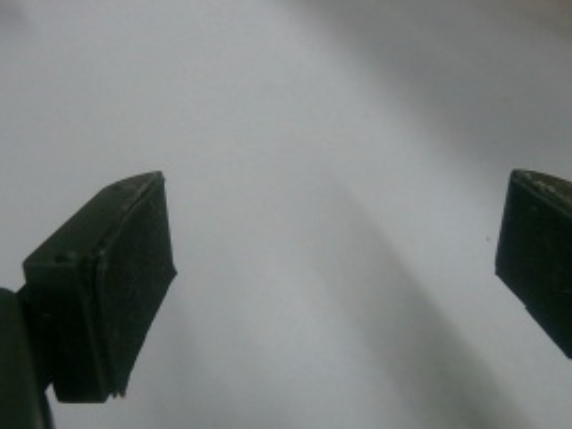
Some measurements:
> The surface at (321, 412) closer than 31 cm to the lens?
Yes.
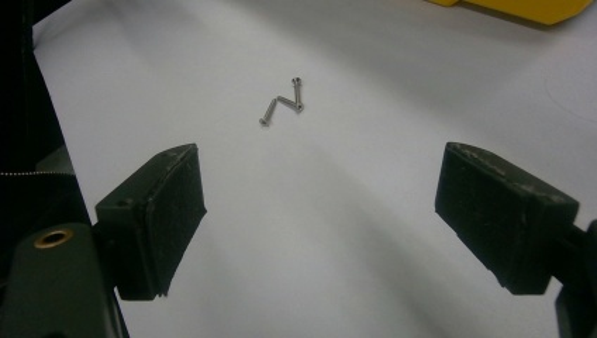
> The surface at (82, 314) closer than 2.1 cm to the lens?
No.
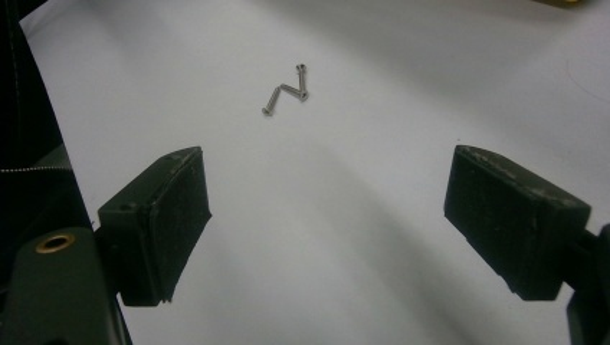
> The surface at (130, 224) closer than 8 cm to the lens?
Yes.
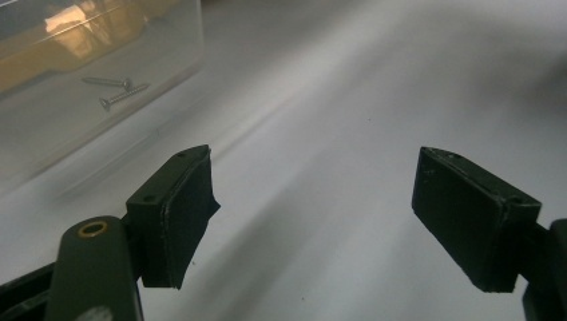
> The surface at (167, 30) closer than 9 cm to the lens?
No.
